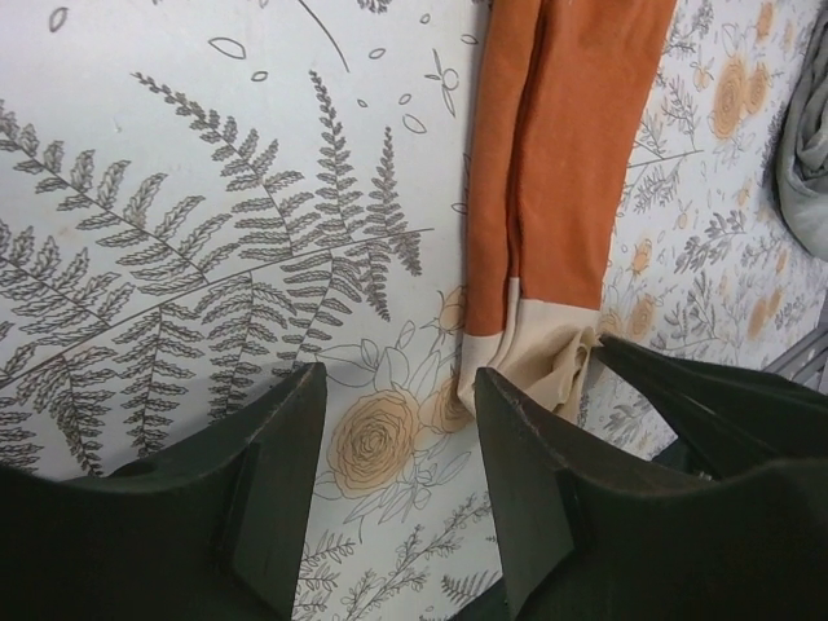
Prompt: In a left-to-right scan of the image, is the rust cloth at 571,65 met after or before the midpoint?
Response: after

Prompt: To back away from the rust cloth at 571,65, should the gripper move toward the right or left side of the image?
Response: left

